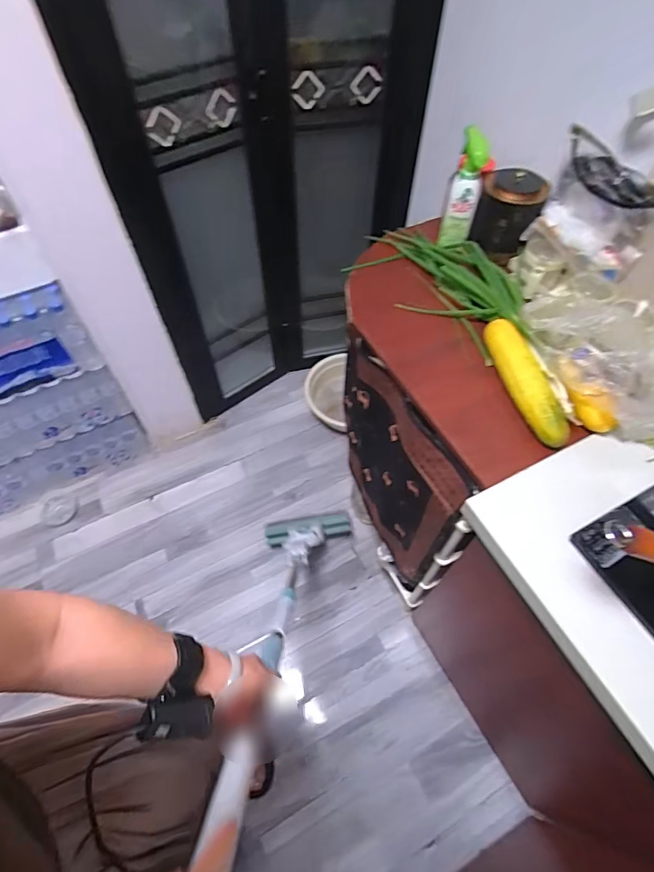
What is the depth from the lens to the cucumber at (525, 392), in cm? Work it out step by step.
Opposite edges: (494, 319), (561, 448)
Real size parallel to the image plane ~ 25.0 cm
Size in the image = sqrt((561 - 494)**2 + (448 - 319)**2) = 145 px
Focal length ~ 440 px
Distance from the camera = focal length * real size / size in the image = 440 * 25.0 / 145 = 75.9 cm
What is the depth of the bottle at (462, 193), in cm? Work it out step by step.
Opposite edges: (479, 129), (445, 246)
Real size parallel to the image plane ~ 25.6 cm
Size in the image = sqrt((479 - 445)**2 + (246 - 129)**2) = 122 px
Distance from the camera = focal length * real size / size in the image = 440 * 25.6 / 122 = 92.3 cm
